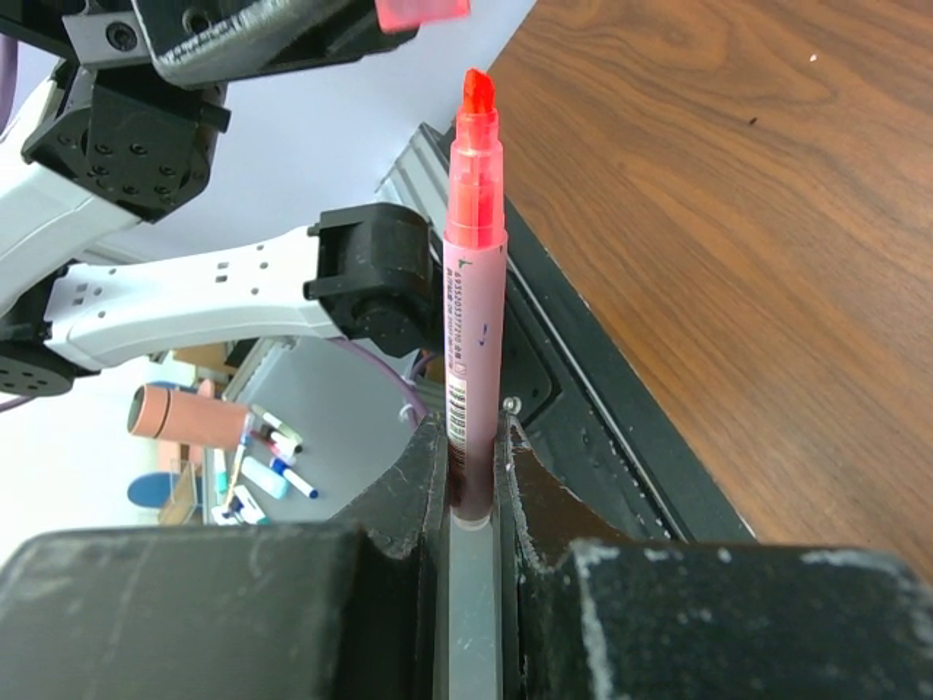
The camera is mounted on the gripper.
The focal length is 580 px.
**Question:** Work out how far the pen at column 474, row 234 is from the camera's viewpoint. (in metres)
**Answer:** 0.094 m.

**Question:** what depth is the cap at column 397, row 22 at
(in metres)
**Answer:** 0.081 m.

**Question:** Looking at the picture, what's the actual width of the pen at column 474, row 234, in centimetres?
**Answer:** 1.1 cm.

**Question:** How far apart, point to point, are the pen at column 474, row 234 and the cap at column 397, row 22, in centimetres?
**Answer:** 3.2 cm.

